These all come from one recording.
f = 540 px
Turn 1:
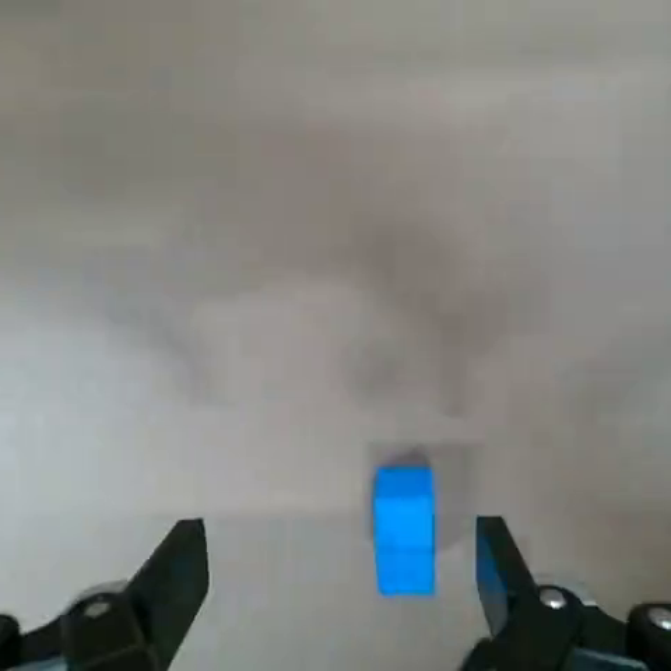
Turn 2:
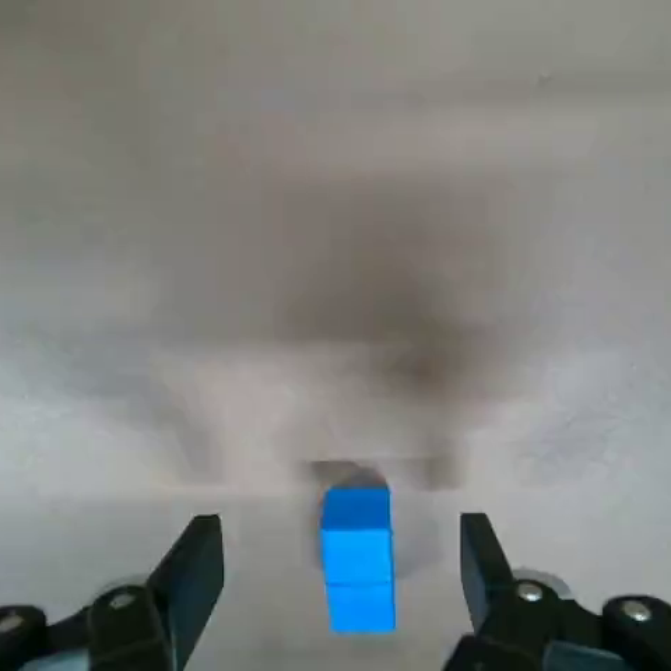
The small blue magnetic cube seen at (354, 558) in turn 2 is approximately 2 centimetres in width.
